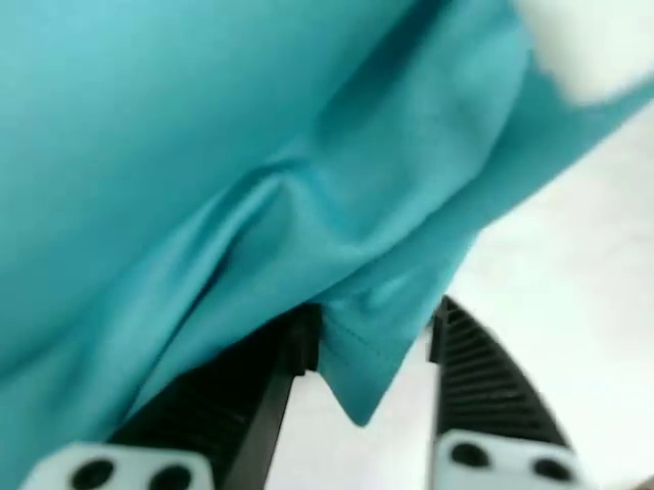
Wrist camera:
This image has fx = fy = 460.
The surface at (524, 292) is how far from the camera? ~12.2 centimeters
Could you estimate how far the surface at (515, 280) is from the camera? ~12.0 centimeters
camera distance: the surface at (595, 424) less than the surface at (522, 292)? no
